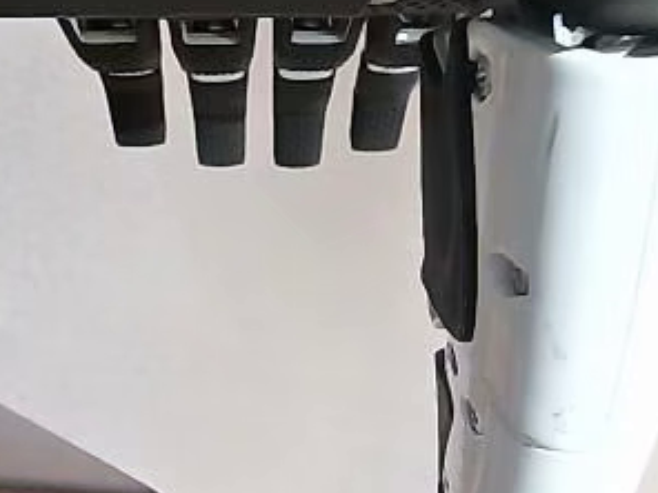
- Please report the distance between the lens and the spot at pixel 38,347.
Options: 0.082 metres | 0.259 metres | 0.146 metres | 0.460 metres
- 0.460 metres
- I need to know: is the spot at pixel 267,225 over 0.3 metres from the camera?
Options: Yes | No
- Yes
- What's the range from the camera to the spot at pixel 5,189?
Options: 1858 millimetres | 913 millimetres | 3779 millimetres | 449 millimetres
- 449 millimetres
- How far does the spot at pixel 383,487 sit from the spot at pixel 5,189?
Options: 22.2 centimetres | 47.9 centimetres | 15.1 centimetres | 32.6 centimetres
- 47.9 centimetres
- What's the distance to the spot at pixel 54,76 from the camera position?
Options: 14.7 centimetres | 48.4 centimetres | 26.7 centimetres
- 48.4 centimetres
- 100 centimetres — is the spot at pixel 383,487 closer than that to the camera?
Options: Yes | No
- Yes
